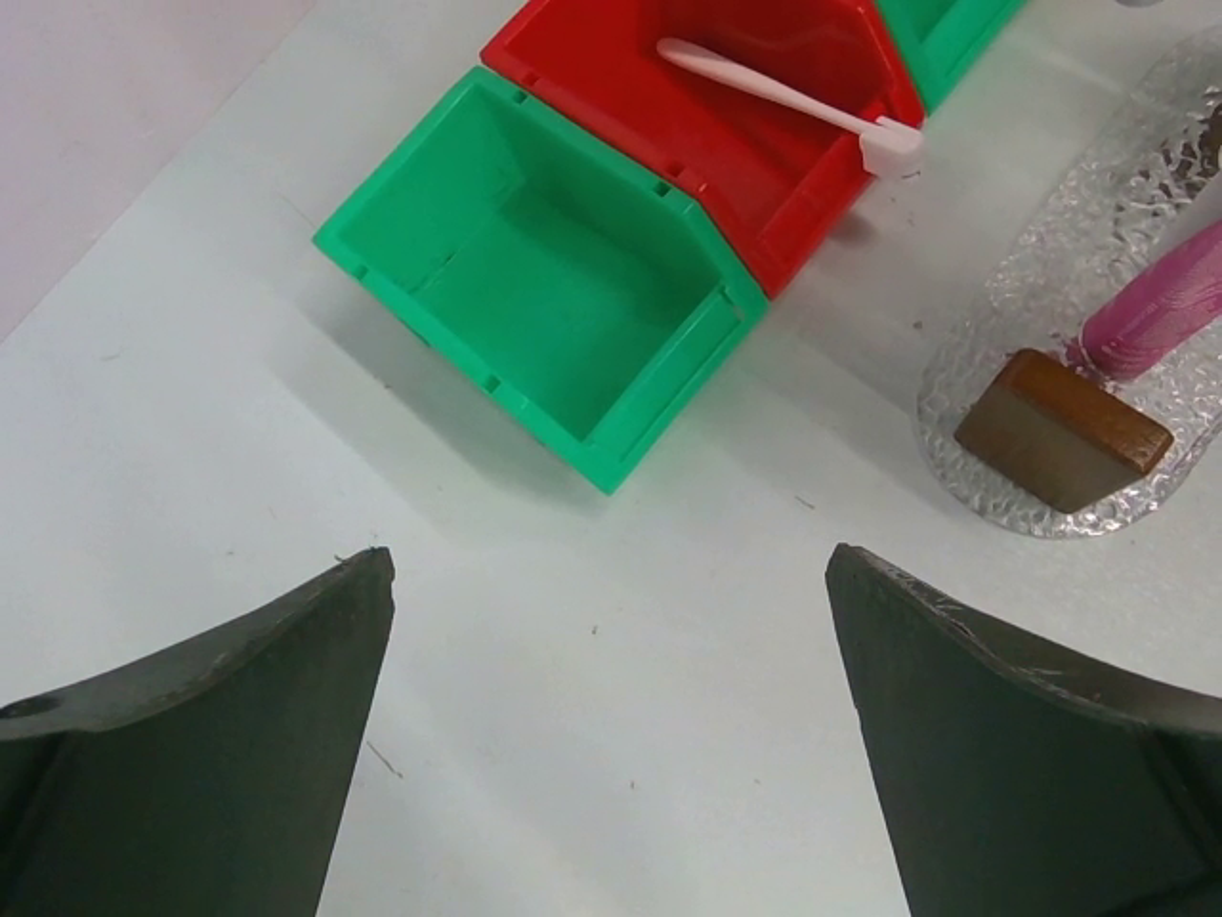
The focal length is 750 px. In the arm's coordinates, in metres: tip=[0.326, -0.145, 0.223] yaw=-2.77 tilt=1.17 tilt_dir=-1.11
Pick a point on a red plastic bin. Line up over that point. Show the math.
Red plastic bin: pixel (774, 172)
Going straight down, the gripper lands at: (712, 624)
Error right in the image ≈ 0.045 m
Error up in the image ≈ 0.237 m
Image right, in the arm's axes = (cos(yaw), sin(yaw)) = (cos(-2.77), sin(-2.77)) = (-0.932, -0.363)
Image up, in the arm's axes = (-sin(yaw), cos(yaw)) = (0.363, -0.932)
Move = error right × image right + error up × image up = 0.045 × (-0.932, -0.363) + 0.237 × (0.363, -0.932) = (0.044, -0.237) m
New position = tip + move = (0.326, -0.145) + (0.044, -0.237) = (0.370, -0.382) m
Distance to move = √(0.044² + (-0.237)²) = 0.241 m
Lined up before the move (within 0.02 m)? 0.241 ≥ 0.02, so no
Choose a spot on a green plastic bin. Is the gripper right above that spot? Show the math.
Green plastic bin: pixel (541, 258)
Going straight down, the gripper lands at: (712, 624)
Error right in the image ≈ -0.085 m
Error up in the image ≈ 0.203 m
Image right, in the arm's axes = (cos(yaw), sin(yaw)) = (cos(-2.77), sin(-2.77)) = (-0.932, -0.363)
Image up, in the arm's axes = (-sin(yaw), cos(yaw)) = (0.363, -0.932)
Move = error right × image right + error up × image up = -0.085 × (-0.932, -0.363) + 0.203 × (0.363, -0.932) = (0.153, -0.158) m
New position = tip + move = (0.326, -0.145) + (0.153, -0.158) = (0.479, -0.303) m
Distance to move = √(0.153² + (-0.158)²) = 0.220 m
Lined up (within 0.02 m)? 0.220 ≥ 0.02, so no
